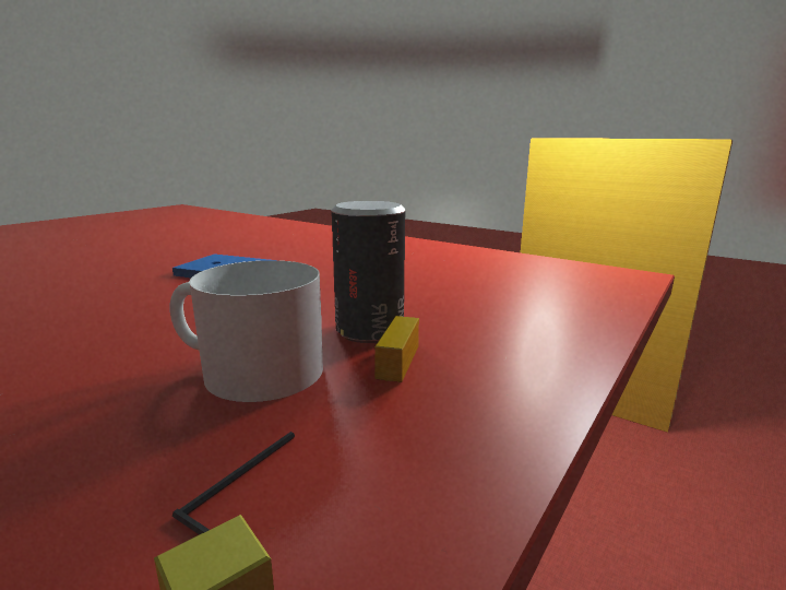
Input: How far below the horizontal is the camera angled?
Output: Roughly 18 deg.
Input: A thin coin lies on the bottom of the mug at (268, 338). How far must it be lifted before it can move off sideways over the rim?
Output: Roughly 78 mm.
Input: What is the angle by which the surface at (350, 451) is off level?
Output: Roughly 0 deg.
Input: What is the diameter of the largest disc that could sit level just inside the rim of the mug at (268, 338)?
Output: Roughly 91 mm.
